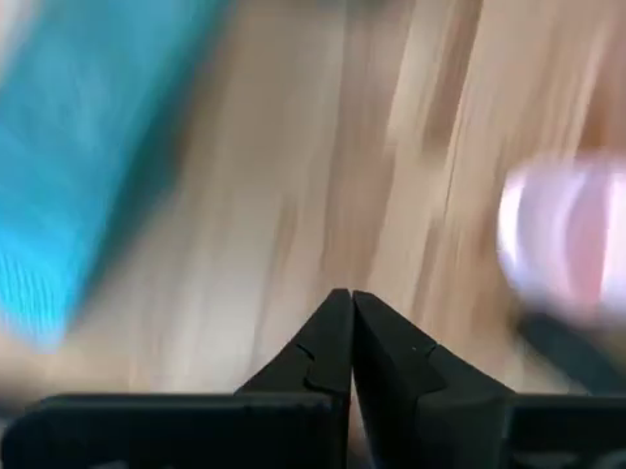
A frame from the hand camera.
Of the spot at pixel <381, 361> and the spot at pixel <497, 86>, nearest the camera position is the spot at pixel <381, 361>.
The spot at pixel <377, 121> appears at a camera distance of 11.0 inches.
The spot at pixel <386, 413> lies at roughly 2.9 inches from the camera.
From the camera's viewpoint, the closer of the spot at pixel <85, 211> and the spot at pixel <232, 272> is the spot at pixel <85, 211>.
